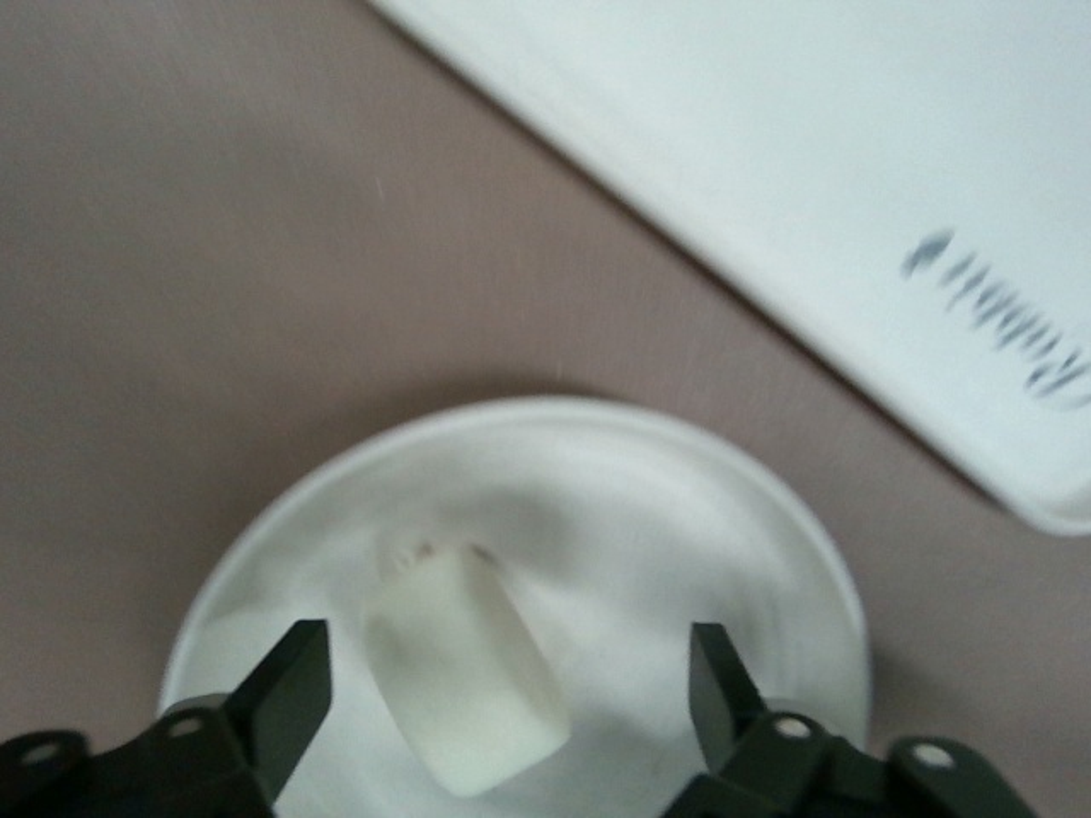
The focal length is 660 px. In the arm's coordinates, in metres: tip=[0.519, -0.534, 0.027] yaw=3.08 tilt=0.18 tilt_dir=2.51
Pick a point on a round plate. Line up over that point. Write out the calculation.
Round plate: at (682, 530)
Going straight down, the gripper lands at: (508, 657)
Gap right in the image ≈ 0.055 m
Gap up in the image ≈ 0.022 m
Image right, in the arm's axes = (cos(yaw), sin(yaw)) = (cos(3.08), sin(3.08)) = (-0.998, 0.062)
Image up, in the arm's axes = (-sin(yaw), cos(yaw)) = (-0.062, -0.998)
Move = gap right × image right + gap up × image up = 0.055 × (-0.998, 0.062) + 0.022 × (-0.062, -0.998) = (-0.056, -0.019) m
Target = tip + move = (0.519, -0.534) + (-0.056, -0.019) = (0.463, -0.553) m
Distance to move = √((-0.056)² + (-0.019)²) = 0.059 m
Lined up to begin with (within 0.02 m)? 0.059 ≥ 0.02, so no
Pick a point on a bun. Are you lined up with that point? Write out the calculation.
Bun: at (464, 673)
Going straight down, the gripper lands at: (508, 657)
Gap right in the image ≈ -0.011 m
Gap up in the image ≈ -0.002 m
Image right, in the arm's axes = (cos(yaw), sin(yaw)) = (cos(3.08), sin(3.08)) = (-0.998, 0.062)
Image up, in the arm's axes = (-sin(yaw), cos(yaw)) = (-0.062, -0.998)
Move = gap right × image right + gap up × image up = -0.011 × (-0.998, 0.062) + (-0.002) × (-0.062, -0.998) = (0.011, 0.001) m
Target = tip + move = (0.519, -0.534) + (0.011, 0.001) = (0.530, -0.533) m
Distance to move = √(0.011² + 0.001²) = 0.011 m
Lined up (within 0.02 m)? 0.011 < 0.02, so yes
